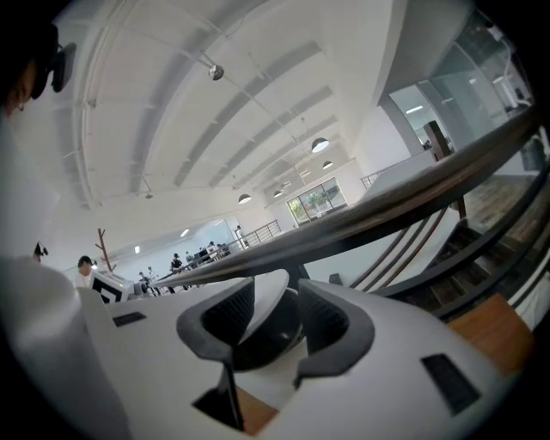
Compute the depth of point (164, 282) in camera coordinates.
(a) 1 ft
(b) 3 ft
b
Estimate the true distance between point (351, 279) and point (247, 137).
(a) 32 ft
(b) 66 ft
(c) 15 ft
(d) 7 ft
c
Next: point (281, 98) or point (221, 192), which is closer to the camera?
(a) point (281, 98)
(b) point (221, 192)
a
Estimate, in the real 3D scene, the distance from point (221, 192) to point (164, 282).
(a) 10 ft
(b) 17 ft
b
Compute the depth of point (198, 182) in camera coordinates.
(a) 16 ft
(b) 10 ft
a
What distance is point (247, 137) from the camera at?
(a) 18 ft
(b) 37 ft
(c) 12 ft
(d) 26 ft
c
